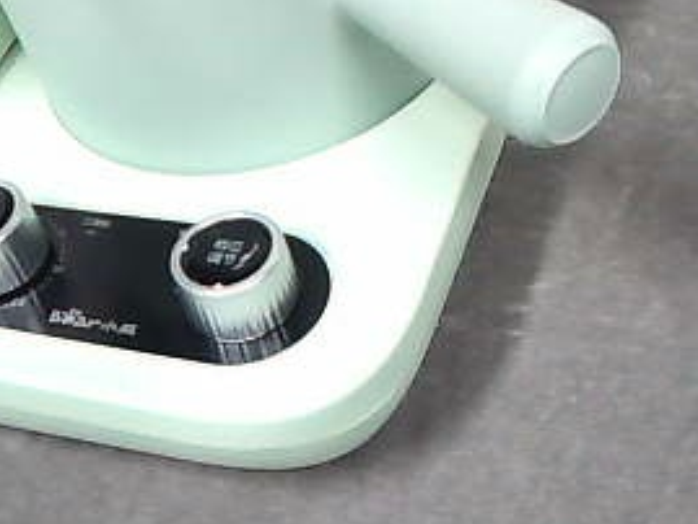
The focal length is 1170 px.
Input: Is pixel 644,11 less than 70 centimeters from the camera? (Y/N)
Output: Y
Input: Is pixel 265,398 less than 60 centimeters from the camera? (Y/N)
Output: Y
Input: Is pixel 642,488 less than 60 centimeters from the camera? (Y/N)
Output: Y
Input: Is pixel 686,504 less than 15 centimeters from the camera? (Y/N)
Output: N
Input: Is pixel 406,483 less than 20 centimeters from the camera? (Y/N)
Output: N
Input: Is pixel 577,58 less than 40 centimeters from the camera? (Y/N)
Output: Y
